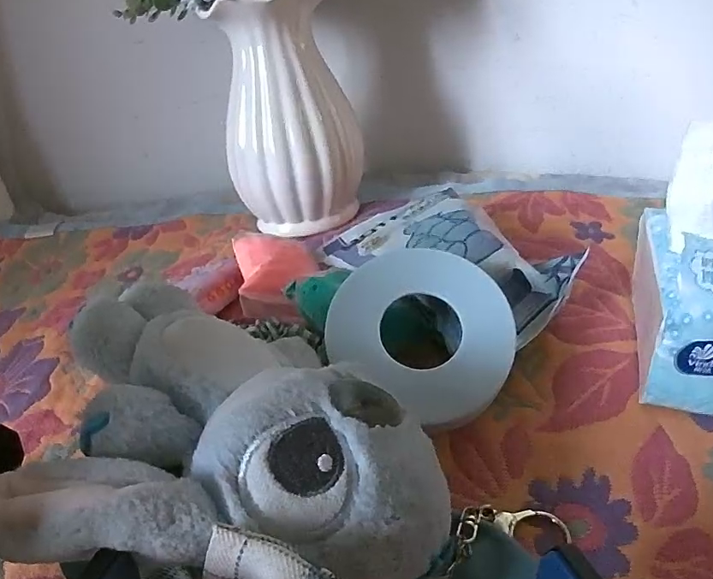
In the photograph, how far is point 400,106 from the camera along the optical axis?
0.423m

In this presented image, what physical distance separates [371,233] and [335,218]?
9.0 centimetres

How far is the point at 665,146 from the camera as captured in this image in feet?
1.271

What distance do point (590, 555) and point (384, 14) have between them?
0.395 m

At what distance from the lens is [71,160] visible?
0.493 metres

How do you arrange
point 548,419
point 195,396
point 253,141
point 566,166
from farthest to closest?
point 566,166, point 253,141, point 548,419, point 195,396

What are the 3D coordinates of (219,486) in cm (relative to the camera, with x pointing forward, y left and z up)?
(10.0, 2.8, -4.0)

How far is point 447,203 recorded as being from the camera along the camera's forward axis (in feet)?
0.846

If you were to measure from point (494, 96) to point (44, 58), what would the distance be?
426 millimetres

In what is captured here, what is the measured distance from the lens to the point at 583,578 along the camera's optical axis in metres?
0.082

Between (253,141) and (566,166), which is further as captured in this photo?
(566,166)

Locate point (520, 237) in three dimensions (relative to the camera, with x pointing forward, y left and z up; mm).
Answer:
(312, -100, 35)

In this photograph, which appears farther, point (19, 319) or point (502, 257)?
point (19, 319)

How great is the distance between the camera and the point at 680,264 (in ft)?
0.550

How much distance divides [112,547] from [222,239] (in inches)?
11.76

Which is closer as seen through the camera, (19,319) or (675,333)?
(675,333)

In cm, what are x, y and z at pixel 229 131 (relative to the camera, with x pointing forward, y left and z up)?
(33.5, 8.2, 10.8)

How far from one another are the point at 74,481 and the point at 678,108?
18.63 inches

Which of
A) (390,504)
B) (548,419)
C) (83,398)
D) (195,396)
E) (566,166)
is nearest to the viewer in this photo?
(390,504)

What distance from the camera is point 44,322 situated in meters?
0.317

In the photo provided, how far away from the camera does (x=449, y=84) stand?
406 mm

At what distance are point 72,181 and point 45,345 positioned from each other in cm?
28.9

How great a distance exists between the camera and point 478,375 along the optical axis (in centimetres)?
17.1
